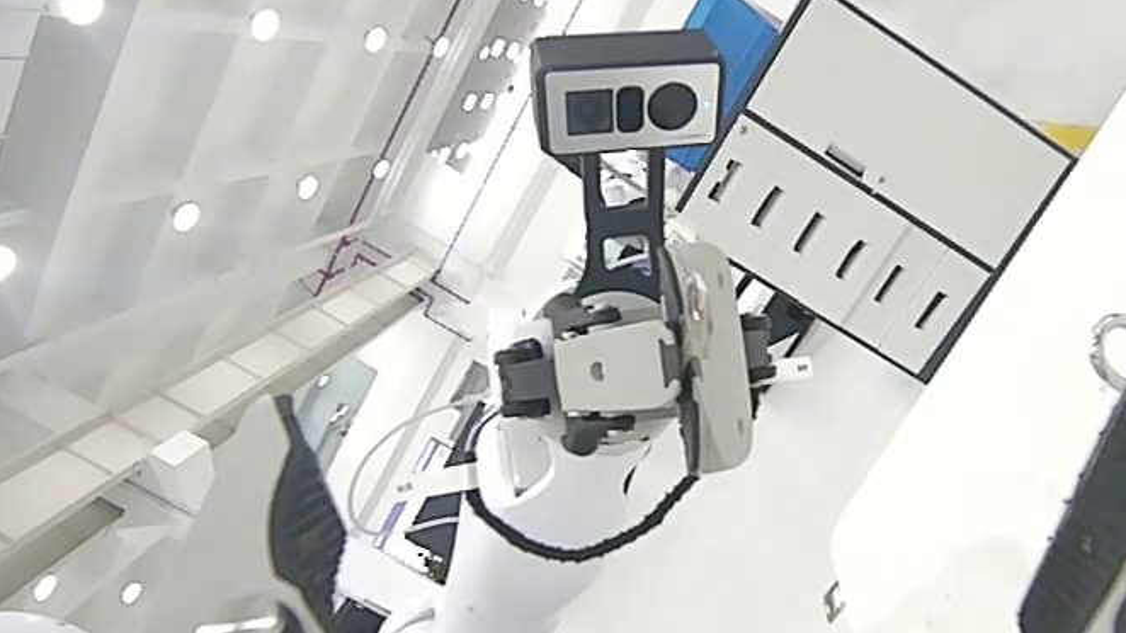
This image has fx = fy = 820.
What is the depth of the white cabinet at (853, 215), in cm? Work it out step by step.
True size ≈ 84.0 cm
Edges: (800, 302), (945, 68)
Apparent size = √((945 − 800)² + (302 − 68)²) = 275 px
Distance = focal length × true size / apparent size = 820 × 84.0 / 275 = 250.5 cm
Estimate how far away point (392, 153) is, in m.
6.399
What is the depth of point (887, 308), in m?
2.666
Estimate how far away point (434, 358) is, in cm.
623.7
